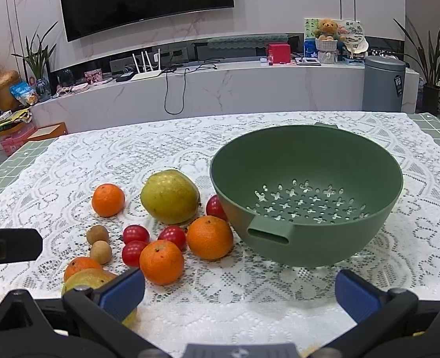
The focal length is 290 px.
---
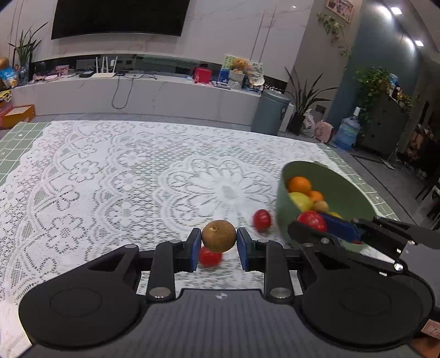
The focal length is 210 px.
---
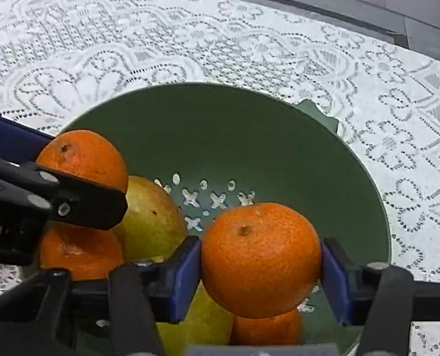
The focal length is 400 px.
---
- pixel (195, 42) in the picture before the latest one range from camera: 150.7 centimeters.
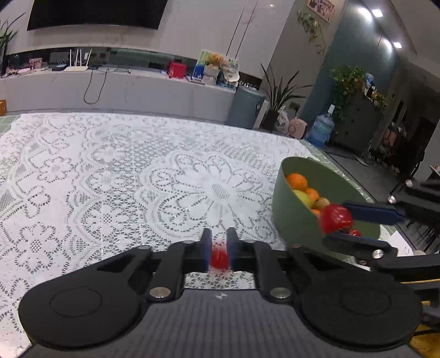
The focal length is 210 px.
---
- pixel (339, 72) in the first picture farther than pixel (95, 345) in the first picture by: 158.0 centimeters.
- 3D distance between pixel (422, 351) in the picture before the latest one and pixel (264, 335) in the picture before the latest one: 12.7 centimeters.
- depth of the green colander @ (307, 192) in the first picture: 37.9 centimeters.
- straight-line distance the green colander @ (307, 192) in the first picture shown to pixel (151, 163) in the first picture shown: 27.6 centimeters.
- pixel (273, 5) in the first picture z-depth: 168.9 centimeters.
